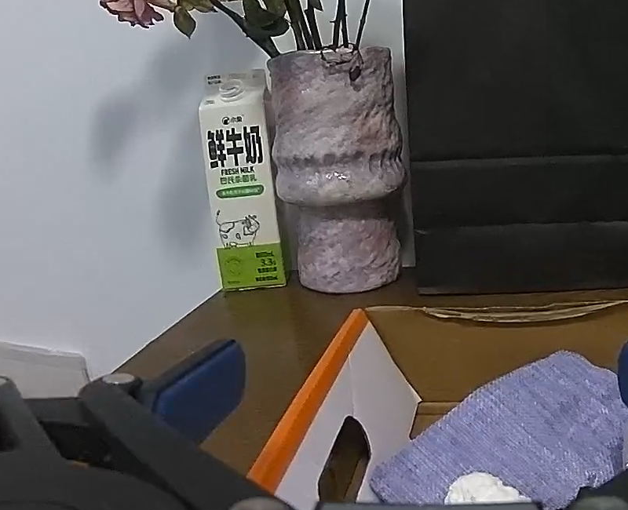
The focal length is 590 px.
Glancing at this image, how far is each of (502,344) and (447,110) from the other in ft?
0.89

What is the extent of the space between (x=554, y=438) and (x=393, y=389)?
0.333 feet

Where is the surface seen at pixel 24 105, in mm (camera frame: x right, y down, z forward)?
(-469, -218, 831)

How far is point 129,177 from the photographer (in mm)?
793

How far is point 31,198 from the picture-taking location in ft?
2.87

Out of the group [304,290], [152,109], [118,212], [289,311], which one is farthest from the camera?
[118,212]

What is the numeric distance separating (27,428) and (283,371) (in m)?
0.37

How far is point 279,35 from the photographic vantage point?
0.55 metres

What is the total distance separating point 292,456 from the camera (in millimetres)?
216

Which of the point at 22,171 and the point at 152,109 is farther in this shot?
the point at 22,171

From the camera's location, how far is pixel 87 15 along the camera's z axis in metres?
0.75

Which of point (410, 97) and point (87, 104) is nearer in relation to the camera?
point (410, 97)

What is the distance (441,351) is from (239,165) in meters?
0.35

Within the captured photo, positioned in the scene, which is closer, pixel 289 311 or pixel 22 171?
pixel 289 311

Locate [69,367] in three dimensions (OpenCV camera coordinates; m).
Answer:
(-0.424, 0.195, 0.933)

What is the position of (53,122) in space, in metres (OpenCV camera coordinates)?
(-0.404, -0.188, 0.818)

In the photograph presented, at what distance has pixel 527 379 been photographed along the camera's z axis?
0.921 feet

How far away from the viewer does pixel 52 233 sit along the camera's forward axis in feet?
2.87

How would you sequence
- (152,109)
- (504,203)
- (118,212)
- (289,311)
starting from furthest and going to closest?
(118,212)
(152,109)
(289,311)
(504,203)

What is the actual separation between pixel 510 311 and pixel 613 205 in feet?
0.80

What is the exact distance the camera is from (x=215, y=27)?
27.21 inches

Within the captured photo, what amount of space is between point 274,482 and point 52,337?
2.836ft

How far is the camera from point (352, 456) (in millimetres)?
255
